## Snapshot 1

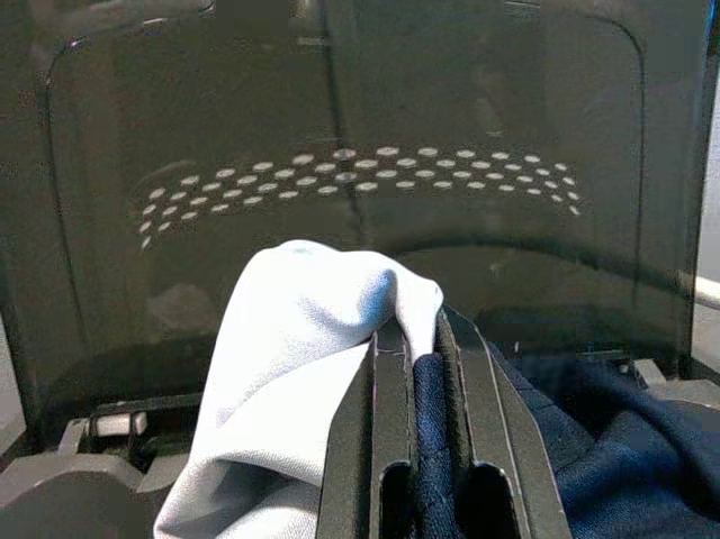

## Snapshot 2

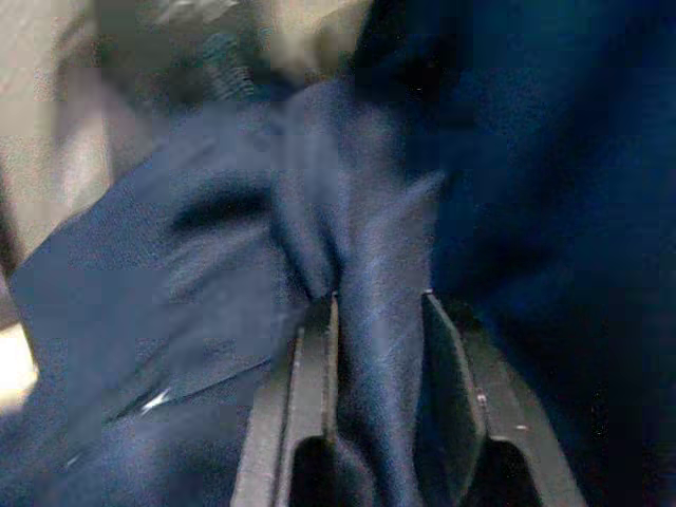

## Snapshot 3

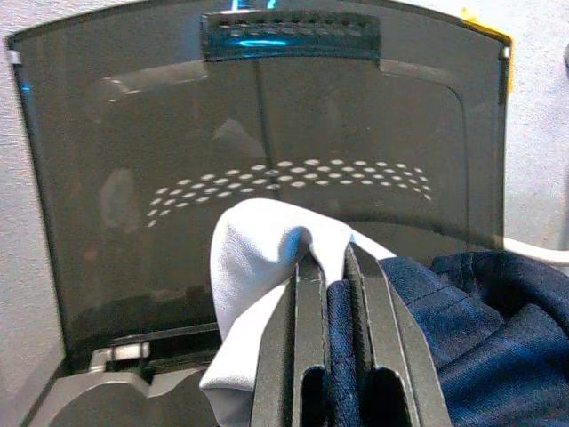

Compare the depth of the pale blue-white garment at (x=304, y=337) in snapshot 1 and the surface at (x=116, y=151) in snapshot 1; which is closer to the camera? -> the pale blue-white garment at (x=304, y=337) in snapshot 1
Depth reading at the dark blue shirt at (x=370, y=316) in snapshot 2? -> 9.3 centimetres
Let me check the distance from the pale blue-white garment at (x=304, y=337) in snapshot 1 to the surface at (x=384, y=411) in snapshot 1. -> 4.0 centimetres
